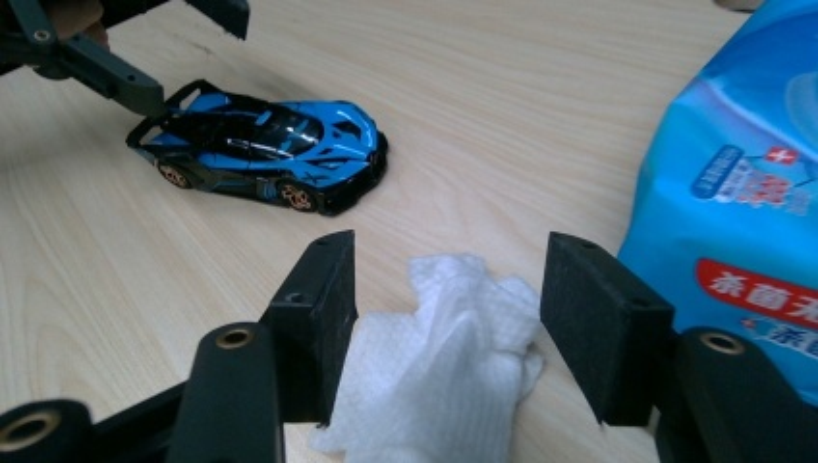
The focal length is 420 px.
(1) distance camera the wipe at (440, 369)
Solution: 12.7 cm
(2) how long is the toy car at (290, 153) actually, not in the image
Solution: 15.4 cm
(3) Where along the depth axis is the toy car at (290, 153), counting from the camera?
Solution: 22.1 cm
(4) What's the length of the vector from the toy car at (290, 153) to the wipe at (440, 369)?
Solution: 14.5 cm
